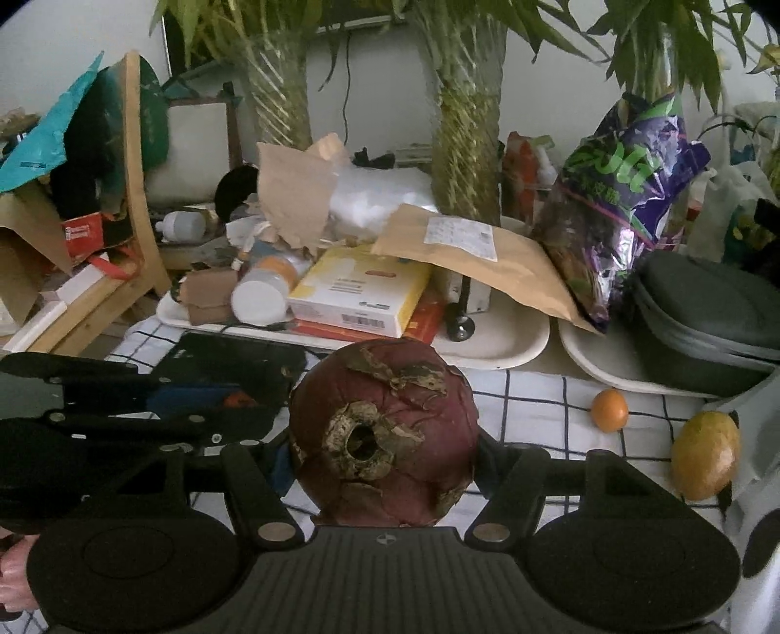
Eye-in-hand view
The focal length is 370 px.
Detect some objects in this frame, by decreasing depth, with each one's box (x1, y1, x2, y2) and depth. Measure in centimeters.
wooden chair: [29, 51, 170, 356]; 53.0 cm
brown paper envelope: [258, 143, 337, 253]; 34.3 cm
glass vase: [234, 31, 312, 150]; 32.3 cm
yellow white box: [289, 246, 431, 337]; 32.0 cm
white plastic bottle: [231, 241, 312, 327]; 31.3 cm
white tray: [157, 290, 550, 370]; 30.1 cm
brown paper envelope: [372, 205, 596, 332]; 27.1 cm
white tray: [559, 320, 712, 398]; 25.5 cm
glass vase: [411, 0, 507, 225]; 24.7 cm
purple plastic bag: [531, 93, 710, 332]; 23.8 cm
small orange fruit: [590, 389, 629, 433]; 21.3 cm

